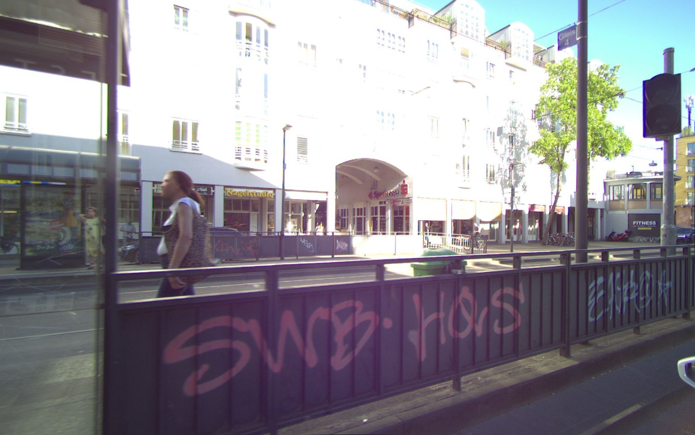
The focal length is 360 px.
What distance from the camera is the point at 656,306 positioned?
4.33m

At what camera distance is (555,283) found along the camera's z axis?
3305 millimetres

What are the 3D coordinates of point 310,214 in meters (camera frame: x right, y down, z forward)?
(-2.74, -0.38, 24.61)

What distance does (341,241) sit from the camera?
13.8m

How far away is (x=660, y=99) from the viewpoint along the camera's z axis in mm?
4457

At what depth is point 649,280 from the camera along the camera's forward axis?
14.1ft

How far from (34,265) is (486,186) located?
28.8 metres

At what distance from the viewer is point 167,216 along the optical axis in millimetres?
2696

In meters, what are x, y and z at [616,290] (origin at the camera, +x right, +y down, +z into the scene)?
(2.88, 0.73, 3.85)

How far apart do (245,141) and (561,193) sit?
1251 inches

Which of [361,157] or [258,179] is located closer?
[258,179]

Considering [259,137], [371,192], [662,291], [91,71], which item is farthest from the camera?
[371,192]

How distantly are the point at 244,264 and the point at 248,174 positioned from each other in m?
10.5

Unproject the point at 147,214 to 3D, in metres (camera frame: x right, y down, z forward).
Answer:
(-9.70, -0.26, 17.01)

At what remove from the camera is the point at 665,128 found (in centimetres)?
468

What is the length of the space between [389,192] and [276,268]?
60.2 ft

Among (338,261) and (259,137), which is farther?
(259,137)

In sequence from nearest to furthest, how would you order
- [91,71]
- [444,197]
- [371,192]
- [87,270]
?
[91,71] < [87,270] < [444,197] < [371,192]

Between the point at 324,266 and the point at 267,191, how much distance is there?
1037 centimetres

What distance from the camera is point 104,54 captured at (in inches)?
63.1

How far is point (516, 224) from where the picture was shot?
36.8 meters

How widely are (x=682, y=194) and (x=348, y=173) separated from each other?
217 feet

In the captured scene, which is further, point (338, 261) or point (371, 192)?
point (371, 192)
